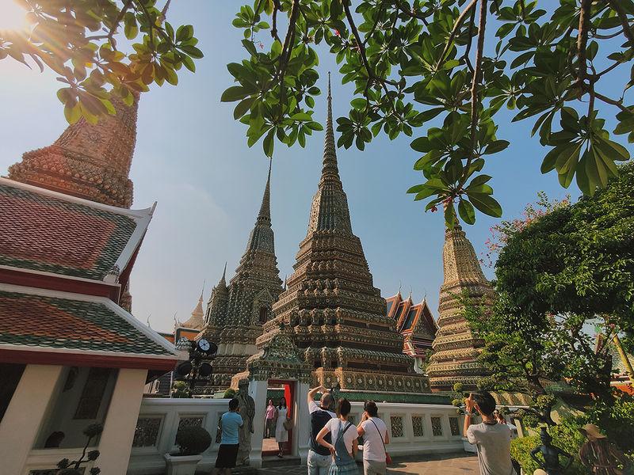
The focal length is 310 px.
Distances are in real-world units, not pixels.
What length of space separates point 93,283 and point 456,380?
49.8ft

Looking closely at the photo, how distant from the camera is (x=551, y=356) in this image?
26.6 feet

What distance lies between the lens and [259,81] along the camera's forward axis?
1.71 metres

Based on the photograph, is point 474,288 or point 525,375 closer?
point 525,375

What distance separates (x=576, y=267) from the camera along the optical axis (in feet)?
23.9

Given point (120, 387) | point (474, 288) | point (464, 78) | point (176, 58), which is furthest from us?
point (474, 288)

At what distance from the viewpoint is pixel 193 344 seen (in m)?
9.53

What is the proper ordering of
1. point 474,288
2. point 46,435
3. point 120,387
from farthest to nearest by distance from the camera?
point 474,288, point 46,435, point 120,387

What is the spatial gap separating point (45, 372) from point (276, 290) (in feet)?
67.0

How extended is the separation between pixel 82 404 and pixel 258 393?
3576mm

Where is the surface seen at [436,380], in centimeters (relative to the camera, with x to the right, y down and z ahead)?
(604, 724, 1578)

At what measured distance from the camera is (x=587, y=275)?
6844 mm

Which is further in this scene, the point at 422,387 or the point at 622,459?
the point at 422,387

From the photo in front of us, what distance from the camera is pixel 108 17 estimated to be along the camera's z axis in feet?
7.03

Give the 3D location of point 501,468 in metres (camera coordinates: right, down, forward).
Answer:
(1.75, 2.20, 2.97)

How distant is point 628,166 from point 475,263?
11225mm

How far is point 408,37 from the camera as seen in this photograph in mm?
2475

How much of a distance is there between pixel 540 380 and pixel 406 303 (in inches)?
463

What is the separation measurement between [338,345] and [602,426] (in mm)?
7525

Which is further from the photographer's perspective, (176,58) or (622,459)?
(622,459)

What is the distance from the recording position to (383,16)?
248 cm

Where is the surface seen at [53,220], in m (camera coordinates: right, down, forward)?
(-6.62, -0.43, 7.84)

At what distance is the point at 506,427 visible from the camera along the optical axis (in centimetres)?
309
